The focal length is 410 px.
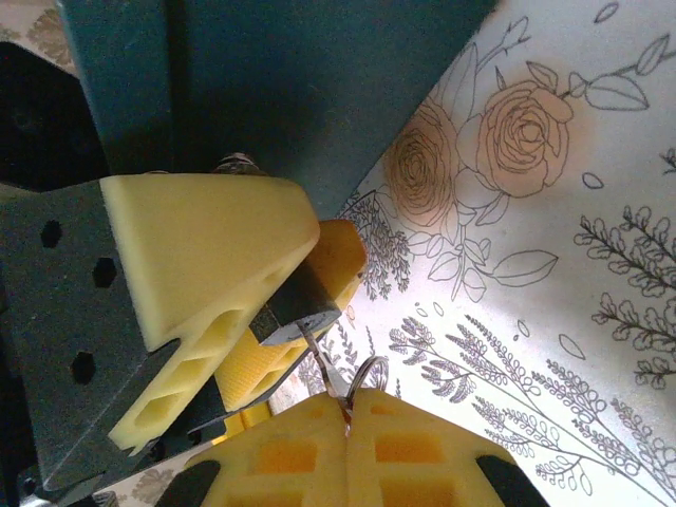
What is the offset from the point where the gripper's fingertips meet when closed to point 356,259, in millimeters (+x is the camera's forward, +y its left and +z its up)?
(27, -3, 34)

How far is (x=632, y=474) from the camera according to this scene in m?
0.084

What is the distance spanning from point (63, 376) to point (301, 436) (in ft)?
0.147

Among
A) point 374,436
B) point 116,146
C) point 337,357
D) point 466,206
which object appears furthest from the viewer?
point 337,357

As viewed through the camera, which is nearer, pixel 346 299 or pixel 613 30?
pixel 613 30

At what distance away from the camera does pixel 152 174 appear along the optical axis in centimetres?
8.0

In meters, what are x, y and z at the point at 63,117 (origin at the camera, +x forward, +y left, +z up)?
(0.129, 0.088, 0.043)

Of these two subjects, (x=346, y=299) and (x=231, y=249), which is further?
(x=346, y=299)

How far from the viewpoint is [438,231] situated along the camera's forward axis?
0.421ft

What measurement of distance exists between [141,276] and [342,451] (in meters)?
0.045

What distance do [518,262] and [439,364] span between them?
0.054m

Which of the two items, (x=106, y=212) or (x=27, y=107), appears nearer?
(x=106, y=212)

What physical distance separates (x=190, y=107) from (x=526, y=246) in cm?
8.3

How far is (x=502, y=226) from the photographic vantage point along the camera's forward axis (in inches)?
4.11

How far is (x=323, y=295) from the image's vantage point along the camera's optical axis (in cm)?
10.5

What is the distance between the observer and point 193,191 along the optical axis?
0.081 meters

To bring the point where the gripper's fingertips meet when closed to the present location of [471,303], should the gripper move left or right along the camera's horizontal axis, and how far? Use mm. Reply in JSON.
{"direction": "right", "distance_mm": 37}

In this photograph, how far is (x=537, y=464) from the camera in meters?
0.108

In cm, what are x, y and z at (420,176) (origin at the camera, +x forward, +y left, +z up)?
(13.2, -2.6, 2.4)

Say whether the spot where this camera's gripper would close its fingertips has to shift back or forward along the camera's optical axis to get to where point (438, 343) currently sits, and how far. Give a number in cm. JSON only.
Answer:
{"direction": "forward", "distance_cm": 4.6}

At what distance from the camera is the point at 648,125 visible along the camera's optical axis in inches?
2.77

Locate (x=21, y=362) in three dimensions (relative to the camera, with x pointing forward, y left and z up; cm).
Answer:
(7.7, 6.0, -2.1)

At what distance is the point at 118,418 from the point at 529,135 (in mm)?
103

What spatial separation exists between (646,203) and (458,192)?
50 mm

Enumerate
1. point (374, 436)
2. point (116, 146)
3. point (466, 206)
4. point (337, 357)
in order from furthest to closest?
point (337, 357), point (466, 206), point (116, 146), point (374, 436)

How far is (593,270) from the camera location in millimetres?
84

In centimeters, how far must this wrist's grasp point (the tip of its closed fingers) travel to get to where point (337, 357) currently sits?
13.8
